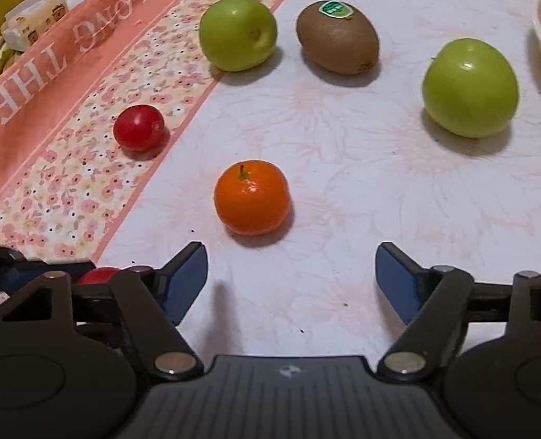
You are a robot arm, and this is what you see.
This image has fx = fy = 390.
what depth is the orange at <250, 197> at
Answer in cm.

18.0

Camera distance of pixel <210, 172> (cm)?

22.5

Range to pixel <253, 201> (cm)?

18.0

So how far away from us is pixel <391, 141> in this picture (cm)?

21.2

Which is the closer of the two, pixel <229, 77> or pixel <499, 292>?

pixel <499, 292>

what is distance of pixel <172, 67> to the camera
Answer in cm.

28.1

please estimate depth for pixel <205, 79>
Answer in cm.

26.6

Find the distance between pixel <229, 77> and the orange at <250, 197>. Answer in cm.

12.3

